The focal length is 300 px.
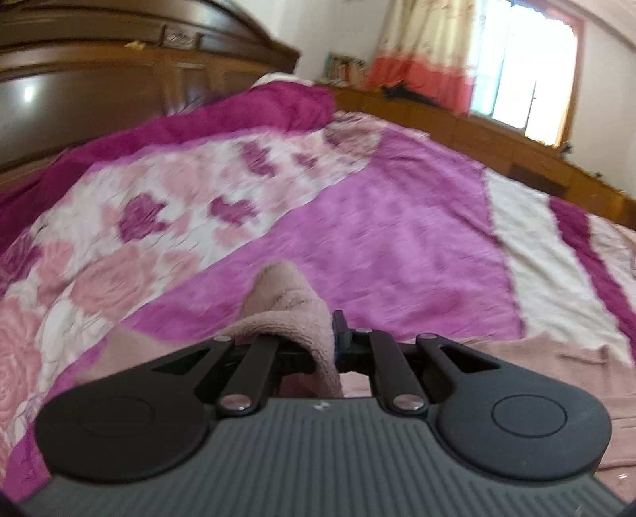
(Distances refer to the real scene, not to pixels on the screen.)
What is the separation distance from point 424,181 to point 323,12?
6.700 feet

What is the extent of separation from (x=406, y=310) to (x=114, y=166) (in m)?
0.478

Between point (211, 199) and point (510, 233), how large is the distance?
27.27 inches

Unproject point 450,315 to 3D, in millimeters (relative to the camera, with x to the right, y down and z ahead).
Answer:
(164, 92, 346)

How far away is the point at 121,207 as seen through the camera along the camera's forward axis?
0.348 meters

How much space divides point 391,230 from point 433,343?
0.447 meters

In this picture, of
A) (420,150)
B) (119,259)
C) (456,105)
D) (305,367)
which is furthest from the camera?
(456,105)

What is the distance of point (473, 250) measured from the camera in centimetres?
53.8

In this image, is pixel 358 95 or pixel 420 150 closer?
pixel 420 150

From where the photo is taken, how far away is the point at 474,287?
1.314ft

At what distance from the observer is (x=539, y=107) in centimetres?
208.9

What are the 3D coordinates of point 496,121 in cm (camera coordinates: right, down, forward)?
(162.7, -114.7, 224.6)

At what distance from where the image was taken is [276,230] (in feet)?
1.492

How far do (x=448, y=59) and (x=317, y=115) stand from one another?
69.24 inches

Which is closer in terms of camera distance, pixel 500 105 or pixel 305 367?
pixel 305 367

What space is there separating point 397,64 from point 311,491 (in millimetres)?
2678

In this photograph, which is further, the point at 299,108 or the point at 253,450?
the point at 299,108

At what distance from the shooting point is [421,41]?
6.421 ft

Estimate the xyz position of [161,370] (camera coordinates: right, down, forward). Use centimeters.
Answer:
(-4.6, 3.6, 7.0)

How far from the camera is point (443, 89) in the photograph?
209.2 cm

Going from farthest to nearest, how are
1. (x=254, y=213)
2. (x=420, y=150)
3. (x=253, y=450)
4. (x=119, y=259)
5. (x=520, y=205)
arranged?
(x=420, y=150) > (x=520, y=205) > (x=254, y=213) > (x=119, y=259) > (x=253, y=450)

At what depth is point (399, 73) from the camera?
6.975ft

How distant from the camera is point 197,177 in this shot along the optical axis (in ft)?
1.611
